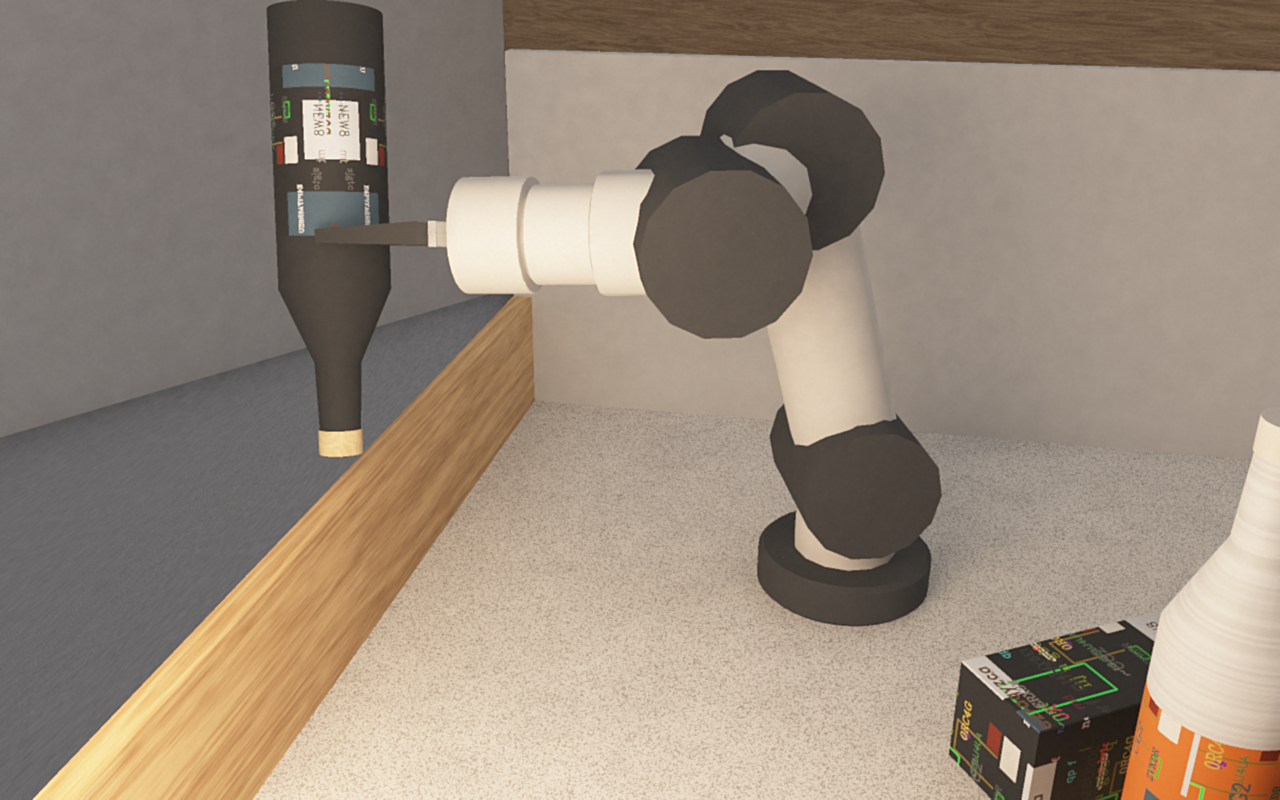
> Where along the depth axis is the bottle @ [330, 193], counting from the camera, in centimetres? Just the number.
76
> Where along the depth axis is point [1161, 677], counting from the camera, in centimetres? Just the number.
57
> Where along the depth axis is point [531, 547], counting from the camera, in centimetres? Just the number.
101
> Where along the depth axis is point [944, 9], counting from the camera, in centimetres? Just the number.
317
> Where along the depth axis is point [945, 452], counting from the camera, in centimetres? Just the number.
119
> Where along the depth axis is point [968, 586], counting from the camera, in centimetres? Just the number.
95
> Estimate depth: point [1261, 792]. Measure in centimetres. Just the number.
55
